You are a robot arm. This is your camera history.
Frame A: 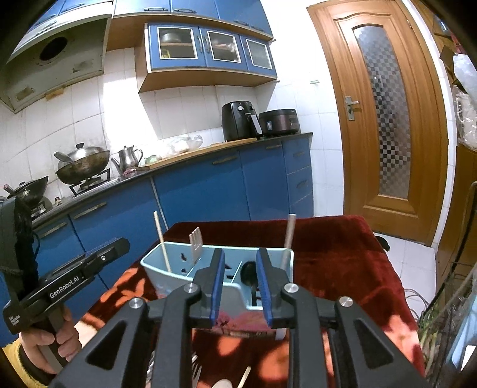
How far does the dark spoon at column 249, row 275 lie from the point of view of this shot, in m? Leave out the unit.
0.217

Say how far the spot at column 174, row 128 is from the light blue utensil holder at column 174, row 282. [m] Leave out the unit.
1.217

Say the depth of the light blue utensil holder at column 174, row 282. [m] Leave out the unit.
0.191

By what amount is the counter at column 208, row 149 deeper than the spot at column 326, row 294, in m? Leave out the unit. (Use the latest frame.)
0.555

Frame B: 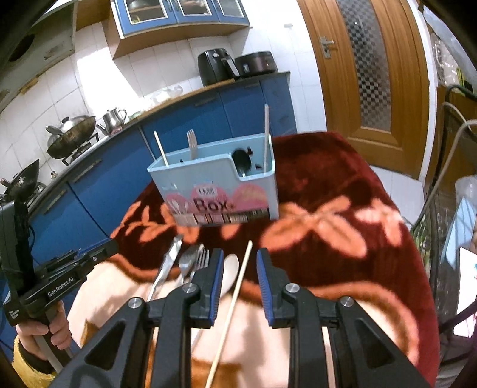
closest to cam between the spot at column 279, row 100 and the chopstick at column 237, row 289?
chopstick at column 237, row 289

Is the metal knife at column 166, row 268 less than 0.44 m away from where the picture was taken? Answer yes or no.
Yes

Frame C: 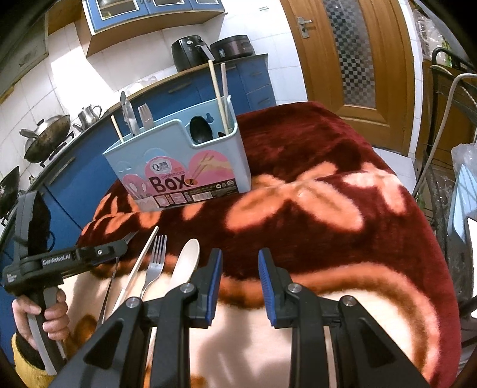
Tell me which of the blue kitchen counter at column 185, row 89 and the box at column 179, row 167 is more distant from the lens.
blue kitchen counter

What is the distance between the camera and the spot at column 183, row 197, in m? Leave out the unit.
0.235

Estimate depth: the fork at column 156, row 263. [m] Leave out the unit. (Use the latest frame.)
0.180

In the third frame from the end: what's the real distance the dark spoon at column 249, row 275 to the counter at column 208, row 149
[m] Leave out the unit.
0.687

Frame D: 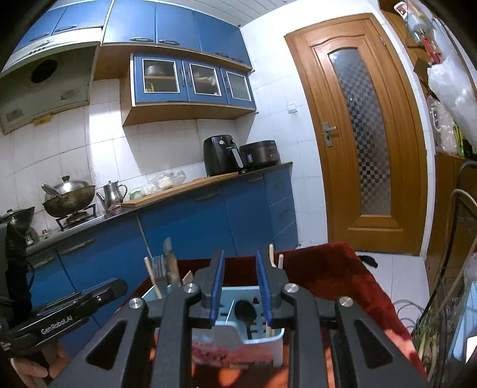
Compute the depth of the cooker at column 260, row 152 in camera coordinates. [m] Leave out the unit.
1.362

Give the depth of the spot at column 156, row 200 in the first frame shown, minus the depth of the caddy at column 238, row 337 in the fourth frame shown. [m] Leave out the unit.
0.533

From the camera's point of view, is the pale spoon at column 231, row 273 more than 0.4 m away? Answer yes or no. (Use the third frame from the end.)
No

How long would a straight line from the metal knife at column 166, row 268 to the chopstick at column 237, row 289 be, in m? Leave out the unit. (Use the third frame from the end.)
0.119

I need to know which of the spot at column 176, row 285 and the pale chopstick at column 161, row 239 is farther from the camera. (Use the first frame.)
pale chopstick at column 161, row 239

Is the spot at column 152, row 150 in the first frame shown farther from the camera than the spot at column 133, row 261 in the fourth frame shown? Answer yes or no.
Yes

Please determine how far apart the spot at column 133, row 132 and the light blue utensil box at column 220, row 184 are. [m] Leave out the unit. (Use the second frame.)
0.623

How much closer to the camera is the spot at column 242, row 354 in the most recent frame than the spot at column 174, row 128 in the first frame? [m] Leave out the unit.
0.977

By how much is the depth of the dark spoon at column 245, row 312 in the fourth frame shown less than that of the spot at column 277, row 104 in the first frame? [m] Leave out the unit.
1.228

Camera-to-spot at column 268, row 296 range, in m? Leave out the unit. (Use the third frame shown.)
0.081

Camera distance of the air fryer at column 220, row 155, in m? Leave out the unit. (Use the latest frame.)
1.201

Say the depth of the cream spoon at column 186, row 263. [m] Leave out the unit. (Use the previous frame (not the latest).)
0.161

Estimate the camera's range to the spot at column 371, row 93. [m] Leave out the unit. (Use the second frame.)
0.842

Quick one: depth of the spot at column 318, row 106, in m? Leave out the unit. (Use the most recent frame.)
1.138

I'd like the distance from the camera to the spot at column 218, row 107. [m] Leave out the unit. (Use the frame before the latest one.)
0.208

